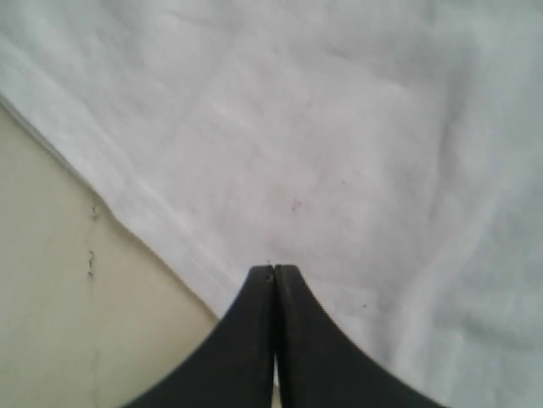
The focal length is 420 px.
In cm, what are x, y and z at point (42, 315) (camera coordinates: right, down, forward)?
(-11.7, 6.7, 21.7)

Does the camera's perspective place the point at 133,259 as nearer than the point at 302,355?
No

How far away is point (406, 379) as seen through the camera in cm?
17.0

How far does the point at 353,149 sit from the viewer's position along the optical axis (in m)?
0.160

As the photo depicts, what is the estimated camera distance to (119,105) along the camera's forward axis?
0.608ft

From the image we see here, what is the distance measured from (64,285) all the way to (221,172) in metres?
0.103

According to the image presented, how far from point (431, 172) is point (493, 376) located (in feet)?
0.268

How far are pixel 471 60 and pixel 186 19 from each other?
10.8cm

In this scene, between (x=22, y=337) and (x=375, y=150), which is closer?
(x=375, y=150)

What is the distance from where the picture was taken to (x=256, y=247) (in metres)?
0.179

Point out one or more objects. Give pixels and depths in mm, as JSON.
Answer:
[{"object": "hem", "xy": [154, 223], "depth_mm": 189}]

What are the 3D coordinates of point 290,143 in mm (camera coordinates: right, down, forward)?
(8, -17, 168)

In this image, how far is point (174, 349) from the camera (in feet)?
0.653

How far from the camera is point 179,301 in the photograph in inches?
7.59

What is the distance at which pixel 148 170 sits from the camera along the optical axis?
0.186m

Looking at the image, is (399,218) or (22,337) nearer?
(399,218)

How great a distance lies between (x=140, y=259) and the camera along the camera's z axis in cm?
19.5

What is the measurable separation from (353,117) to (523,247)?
0.248 ft
